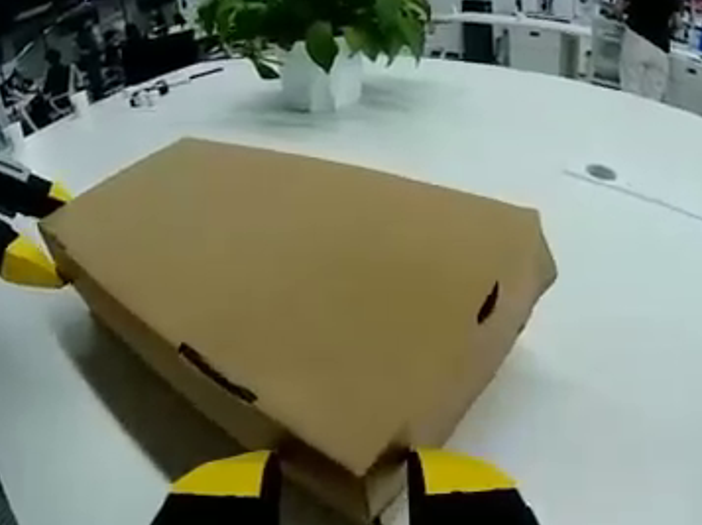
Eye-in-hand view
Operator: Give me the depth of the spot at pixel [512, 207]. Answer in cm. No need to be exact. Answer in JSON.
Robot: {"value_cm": 18}
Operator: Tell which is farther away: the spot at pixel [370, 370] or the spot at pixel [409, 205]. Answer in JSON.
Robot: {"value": "spot at pixel [409, 205]"}
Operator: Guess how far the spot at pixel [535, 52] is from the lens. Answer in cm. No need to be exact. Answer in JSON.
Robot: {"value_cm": 255}
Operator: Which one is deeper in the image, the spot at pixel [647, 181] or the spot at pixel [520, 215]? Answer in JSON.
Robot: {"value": "spot at pixel [647, 181]"}
